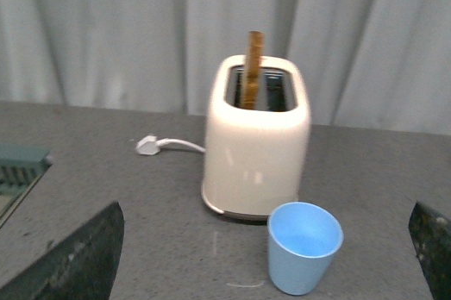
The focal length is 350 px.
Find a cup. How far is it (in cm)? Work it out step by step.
Location: (305, 234)
Edges: (273, 283), (319, 207)
Apparent span = sqrt((319 - 273)^2 + (283 - 207)^2) = 89 px
Actual span ≈ 10.1 cm
Depth = focal length * actual span / apparent span = 350 * 10.1 / 89 = 39.7 cm
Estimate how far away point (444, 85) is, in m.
0.66
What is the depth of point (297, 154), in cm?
41.9
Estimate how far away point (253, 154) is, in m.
0.41
